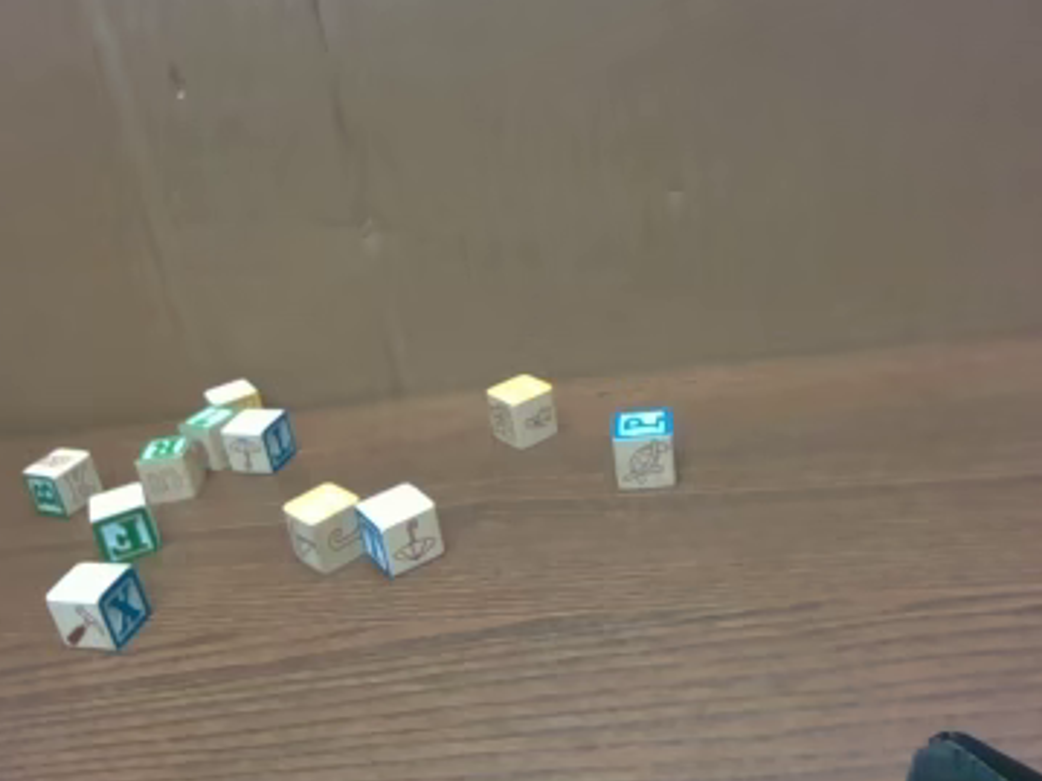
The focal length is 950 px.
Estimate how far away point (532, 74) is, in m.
0.552
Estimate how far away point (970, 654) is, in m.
0.344
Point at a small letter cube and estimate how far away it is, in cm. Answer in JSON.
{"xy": [642, 425], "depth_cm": 48.2}
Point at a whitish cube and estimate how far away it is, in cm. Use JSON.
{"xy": [401, 541], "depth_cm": 45.3}
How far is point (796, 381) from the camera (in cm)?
56.7
